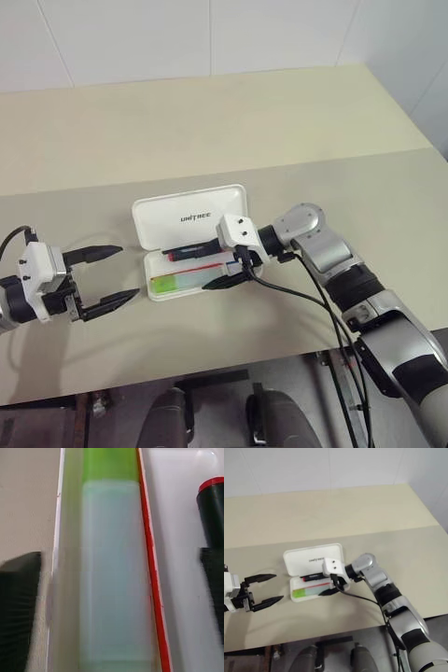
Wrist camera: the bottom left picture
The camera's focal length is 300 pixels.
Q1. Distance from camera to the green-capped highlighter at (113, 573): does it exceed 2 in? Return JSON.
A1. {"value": true}

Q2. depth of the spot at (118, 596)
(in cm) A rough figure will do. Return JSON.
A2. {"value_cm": 12}

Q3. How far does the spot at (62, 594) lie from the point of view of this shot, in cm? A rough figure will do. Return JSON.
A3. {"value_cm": 13}

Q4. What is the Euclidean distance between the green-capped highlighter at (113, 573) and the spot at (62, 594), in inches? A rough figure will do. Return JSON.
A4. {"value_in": 1}

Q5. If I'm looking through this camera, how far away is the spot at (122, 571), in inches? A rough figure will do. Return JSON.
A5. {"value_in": 5}

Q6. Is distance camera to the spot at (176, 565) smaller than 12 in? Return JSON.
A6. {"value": true}

